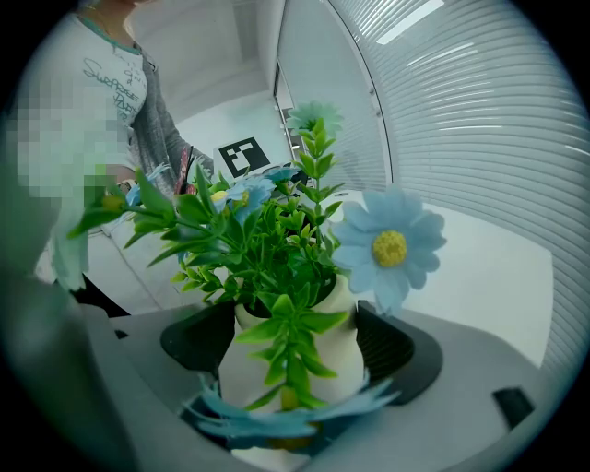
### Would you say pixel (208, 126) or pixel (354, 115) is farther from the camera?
pixel (208, 126)

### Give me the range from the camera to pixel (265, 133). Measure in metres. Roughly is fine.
about 2.0 metres

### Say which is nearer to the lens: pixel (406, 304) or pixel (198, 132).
pixel (406, 304)

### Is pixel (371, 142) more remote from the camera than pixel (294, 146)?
no

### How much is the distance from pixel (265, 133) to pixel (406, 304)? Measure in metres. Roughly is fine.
about 2.7 metres

